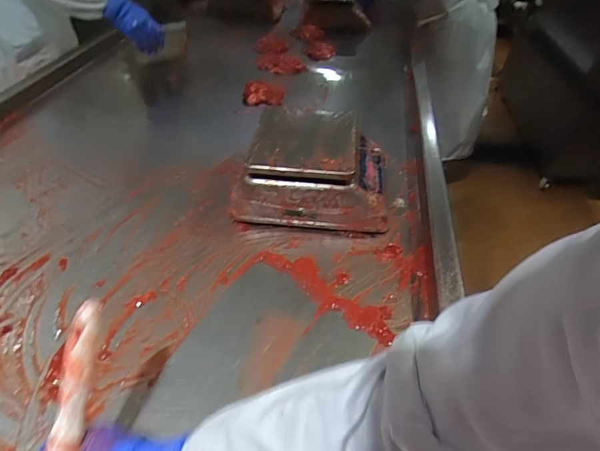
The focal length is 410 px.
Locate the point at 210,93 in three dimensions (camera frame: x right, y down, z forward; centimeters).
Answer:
(-26.8, -39.3, 122.5)

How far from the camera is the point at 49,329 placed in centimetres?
58.7

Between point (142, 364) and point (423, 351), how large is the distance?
0.395 meters

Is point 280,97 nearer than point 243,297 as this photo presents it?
No

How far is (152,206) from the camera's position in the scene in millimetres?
785

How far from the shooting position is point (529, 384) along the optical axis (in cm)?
23.3

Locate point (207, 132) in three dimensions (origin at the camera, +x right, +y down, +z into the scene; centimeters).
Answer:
(-25.2, -25.2, 111.3)

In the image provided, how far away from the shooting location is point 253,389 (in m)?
0.531

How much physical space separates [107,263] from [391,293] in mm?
461

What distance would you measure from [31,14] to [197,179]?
25.46 inches

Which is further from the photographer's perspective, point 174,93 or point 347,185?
point 174,93

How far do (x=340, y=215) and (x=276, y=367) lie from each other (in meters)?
0.287

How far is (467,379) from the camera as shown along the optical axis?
9.97 inches

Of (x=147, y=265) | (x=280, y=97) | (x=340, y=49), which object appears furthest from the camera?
(x=340, y=49)

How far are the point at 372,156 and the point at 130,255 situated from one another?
18.61 inches

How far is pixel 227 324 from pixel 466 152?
1822mm

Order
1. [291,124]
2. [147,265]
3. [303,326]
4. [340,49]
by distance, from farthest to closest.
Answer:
[340,49] → [291,124] → [147,265] → [303,326]

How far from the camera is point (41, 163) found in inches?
33.45

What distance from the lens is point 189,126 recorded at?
3.611 ft

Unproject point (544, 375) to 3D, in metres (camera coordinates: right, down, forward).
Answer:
(0.136, 0.084, 0.228)

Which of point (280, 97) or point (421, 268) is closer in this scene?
point (421, 268)

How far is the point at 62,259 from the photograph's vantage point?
2.200ft

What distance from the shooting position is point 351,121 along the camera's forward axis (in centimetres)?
81.6
